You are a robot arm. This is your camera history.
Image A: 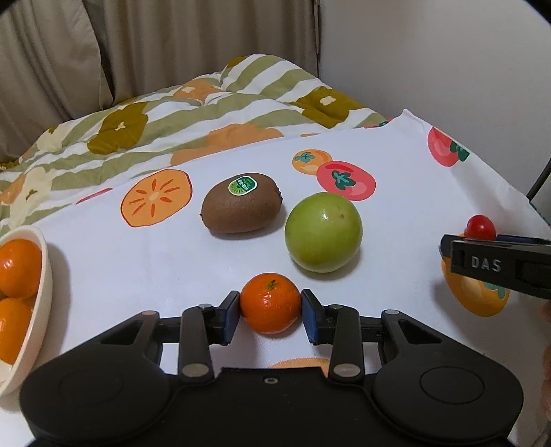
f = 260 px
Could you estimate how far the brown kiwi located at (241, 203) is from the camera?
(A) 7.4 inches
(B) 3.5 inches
A
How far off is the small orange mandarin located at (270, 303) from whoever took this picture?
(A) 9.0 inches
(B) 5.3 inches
B
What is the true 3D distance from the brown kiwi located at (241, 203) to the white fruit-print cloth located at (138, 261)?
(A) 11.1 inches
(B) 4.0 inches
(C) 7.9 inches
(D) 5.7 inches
B
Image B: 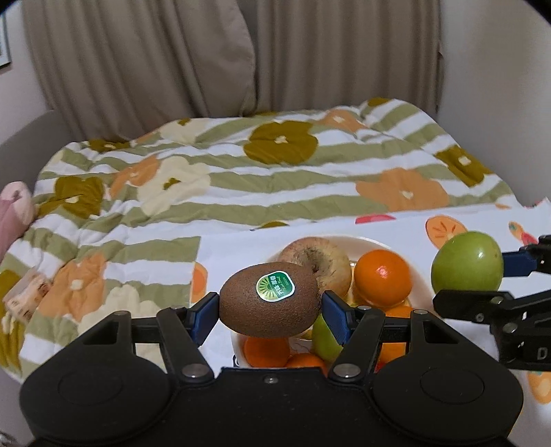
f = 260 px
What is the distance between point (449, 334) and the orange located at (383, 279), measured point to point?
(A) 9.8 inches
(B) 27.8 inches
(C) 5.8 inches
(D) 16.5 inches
C
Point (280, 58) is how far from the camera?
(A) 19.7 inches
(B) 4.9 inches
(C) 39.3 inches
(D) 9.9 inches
C
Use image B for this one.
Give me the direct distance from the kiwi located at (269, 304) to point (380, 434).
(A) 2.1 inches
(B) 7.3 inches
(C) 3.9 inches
C
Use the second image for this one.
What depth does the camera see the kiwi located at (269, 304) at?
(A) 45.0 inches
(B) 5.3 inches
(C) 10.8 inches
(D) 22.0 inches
B
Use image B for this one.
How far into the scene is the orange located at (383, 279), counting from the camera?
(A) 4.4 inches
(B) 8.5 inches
B
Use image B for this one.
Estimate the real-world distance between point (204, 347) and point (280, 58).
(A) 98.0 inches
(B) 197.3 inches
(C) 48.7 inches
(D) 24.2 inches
C
